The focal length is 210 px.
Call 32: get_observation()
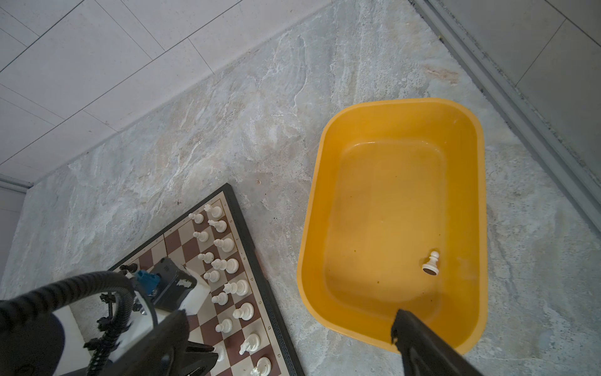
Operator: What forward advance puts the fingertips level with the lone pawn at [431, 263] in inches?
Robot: 4.8
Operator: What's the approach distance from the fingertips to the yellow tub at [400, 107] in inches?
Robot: 8.3
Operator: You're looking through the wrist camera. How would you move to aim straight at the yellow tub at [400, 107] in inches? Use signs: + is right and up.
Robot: (5.4, 2.7)
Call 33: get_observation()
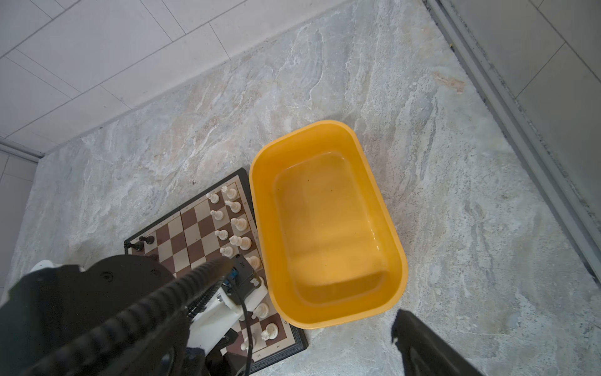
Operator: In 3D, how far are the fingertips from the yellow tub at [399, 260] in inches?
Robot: 7.3
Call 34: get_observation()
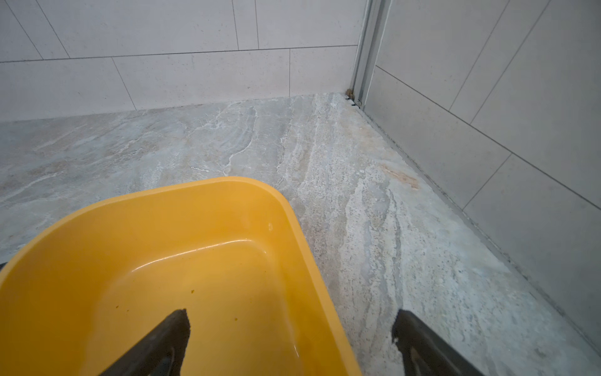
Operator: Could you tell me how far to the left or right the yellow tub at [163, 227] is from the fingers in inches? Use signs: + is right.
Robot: -4.0
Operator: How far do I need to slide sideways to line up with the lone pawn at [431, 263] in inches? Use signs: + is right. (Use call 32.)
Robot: 6.5
